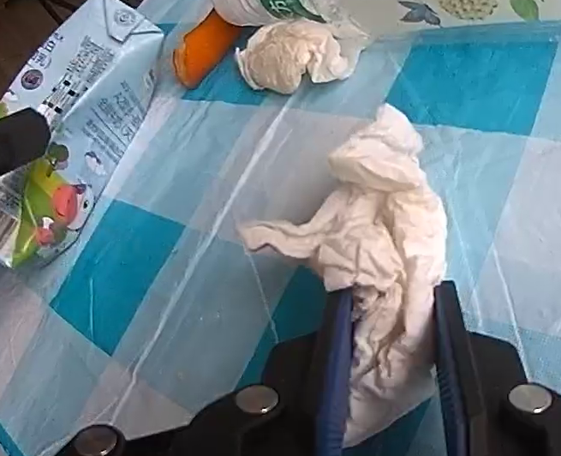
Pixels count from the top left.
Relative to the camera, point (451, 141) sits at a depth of 6 inches.
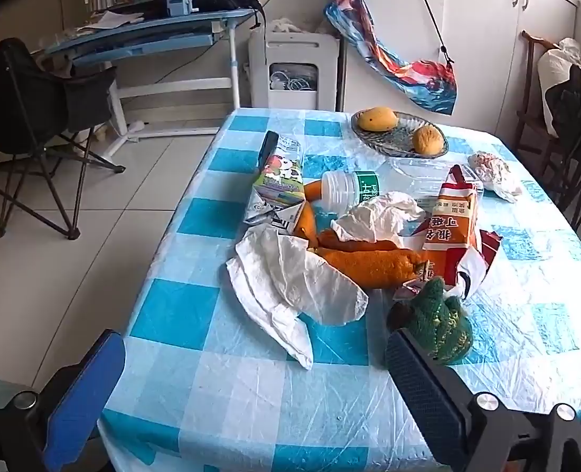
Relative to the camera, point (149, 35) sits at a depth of 36 inches.
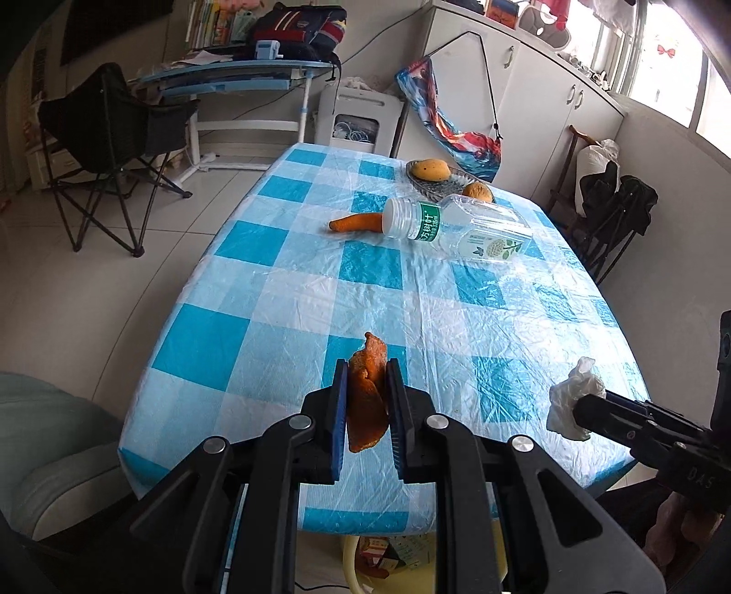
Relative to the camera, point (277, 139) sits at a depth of 51 inches.
